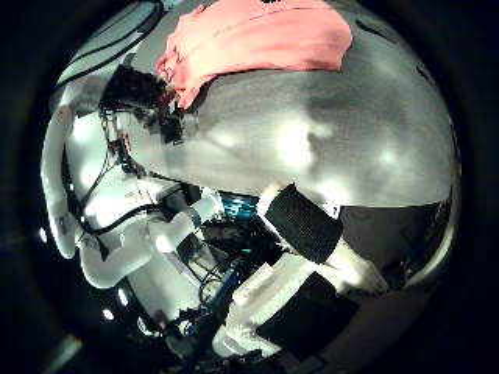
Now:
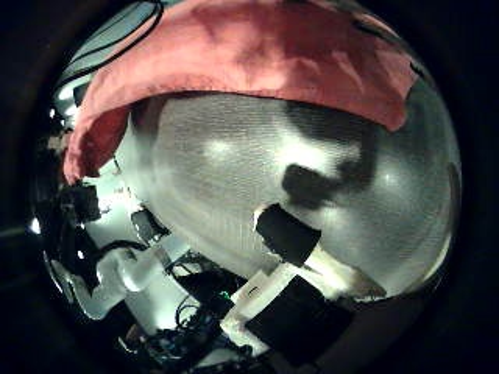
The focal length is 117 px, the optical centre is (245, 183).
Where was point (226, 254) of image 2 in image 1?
[258, 176]
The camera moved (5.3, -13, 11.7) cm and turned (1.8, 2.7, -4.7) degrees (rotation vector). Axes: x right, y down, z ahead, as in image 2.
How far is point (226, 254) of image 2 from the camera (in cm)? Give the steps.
Same point in image 1: (258, 176)
Lens distortion: too large to triangulate
Depth ~ 18.3 cm
